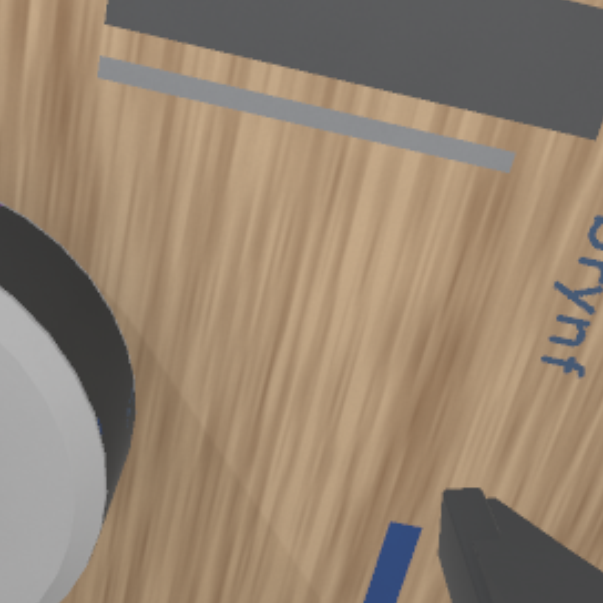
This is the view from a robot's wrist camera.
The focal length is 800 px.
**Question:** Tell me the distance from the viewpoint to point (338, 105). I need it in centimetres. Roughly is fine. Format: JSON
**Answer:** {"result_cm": 14}

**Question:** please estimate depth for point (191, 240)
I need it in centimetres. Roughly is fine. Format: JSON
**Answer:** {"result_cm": 15}

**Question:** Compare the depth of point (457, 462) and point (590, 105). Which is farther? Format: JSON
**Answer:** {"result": "point (457, 462)"}

